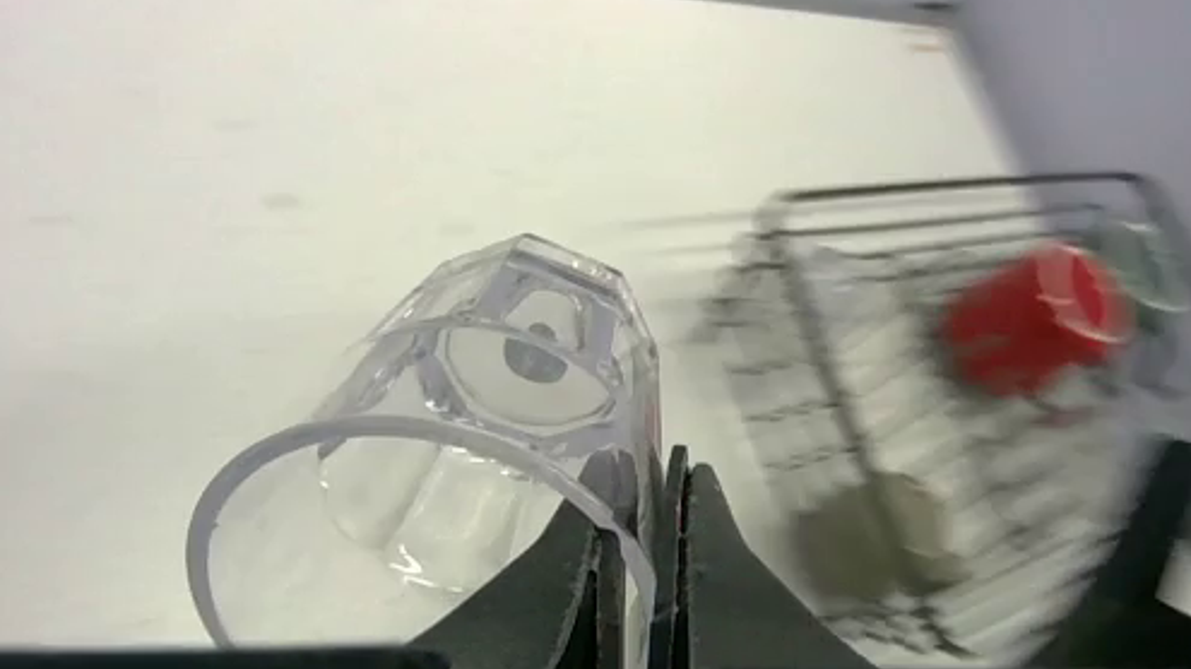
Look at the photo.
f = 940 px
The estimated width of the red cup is 11.6 cm.
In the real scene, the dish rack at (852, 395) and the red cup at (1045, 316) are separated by 13.6 cm, point to point.
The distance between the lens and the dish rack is 60.3 cm.
